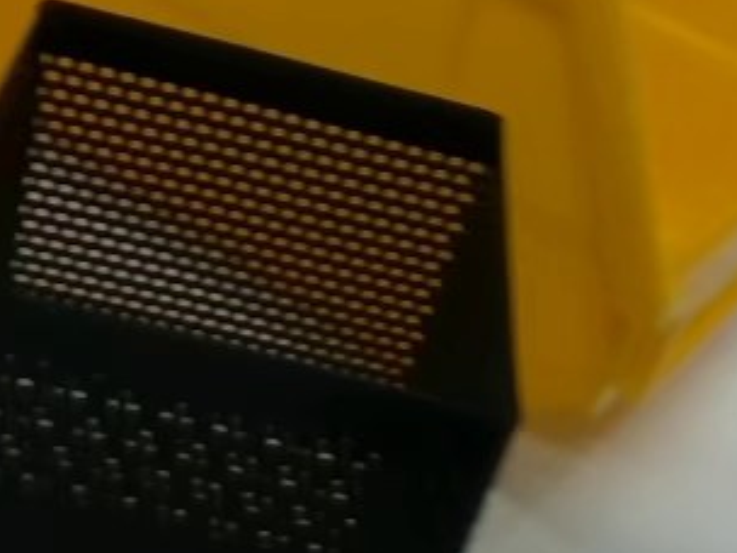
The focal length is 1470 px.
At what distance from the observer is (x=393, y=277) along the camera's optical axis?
0.240m

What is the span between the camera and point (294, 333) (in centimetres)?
24.7

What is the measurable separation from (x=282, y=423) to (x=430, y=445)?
0.056 feet

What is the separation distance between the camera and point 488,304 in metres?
0.192

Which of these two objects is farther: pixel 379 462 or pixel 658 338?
pixel 658 338

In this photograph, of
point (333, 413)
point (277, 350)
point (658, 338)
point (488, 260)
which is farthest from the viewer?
point (658, 338)

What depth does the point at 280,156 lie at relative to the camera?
0.229m

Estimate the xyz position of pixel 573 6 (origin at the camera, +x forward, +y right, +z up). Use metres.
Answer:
(0.273, 0.037, 0.050)

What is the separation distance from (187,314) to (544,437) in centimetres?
12.2

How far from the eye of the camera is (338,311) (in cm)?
24.5

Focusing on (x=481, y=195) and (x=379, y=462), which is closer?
(x=379, y=462)

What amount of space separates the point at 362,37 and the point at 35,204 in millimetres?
98

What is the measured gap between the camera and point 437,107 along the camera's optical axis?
224mm

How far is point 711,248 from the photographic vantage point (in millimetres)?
309

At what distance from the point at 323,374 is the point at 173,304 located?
0.083 meters

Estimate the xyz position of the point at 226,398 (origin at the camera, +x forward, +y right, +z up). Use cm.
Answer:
(16.8, -1.6, -1.4)

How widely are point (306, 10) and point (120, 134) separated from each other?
0.311 ft

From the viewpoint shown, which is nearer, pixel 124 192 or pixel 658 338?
pixel 124 192

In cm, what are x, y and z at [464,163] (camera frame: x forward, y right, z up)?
(22.8, 1.5, 1.7)

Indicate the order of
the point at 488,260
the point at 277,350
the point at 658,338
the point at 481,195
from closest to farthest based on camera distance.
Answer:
the point at 488,260 → the point at 481,195 → the point at 277,350 → the point at 658,338

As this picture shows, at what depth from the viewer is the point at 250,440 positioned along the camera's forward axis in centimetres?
17.1

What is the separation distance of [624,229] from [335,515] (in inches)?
4.97

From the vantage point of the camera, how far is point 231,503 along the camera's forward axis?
0.177 metres
